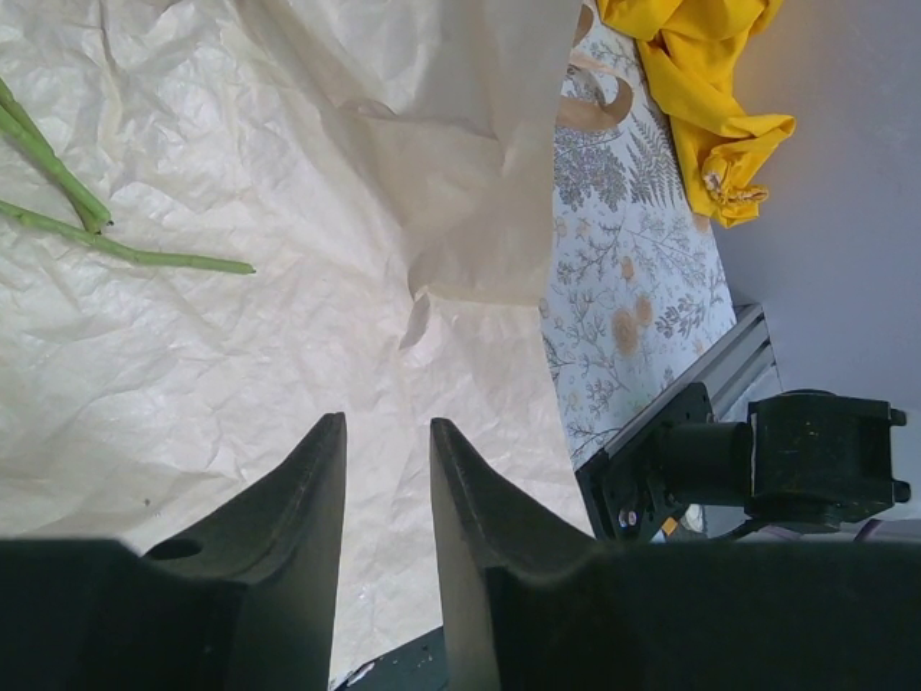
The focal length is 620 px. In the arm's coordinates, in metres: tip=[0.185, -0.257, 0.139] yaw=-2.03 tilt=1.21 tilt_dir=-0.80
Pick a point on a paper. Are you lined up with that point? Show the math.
Paper: at (48, 389)
Going straight down, the gripper lands at: (178, 449)
Gap right in the picture: about -0.049 m
Gap up in the picture: about 0.019 m
Picture right, in the arm's axes = (cos(yaw), sin(yaw)) = (cos(-2.03), sin(-2.03)) = (-0.443, -0.896)
Picture up, in the arm's axes = (-sin(yaw), cos(yaw)) = (0.896, -0.443)
Move = gap right * picture right + gap up * picture up = -0.049 * (-0.443, -0.896) + 0.019 * (0.896, -0.443) = (0.039, 0.035) m
Goal = tip + move = (0.185, -0.257) + (0.039, 0.035) = (0.224, -0.222) m
Length of the move = sqrt(0.039^2 + 0.035^2) = 0.052 m
Lined up (within 0.02 m)? 0.052 >= 0.02, so no
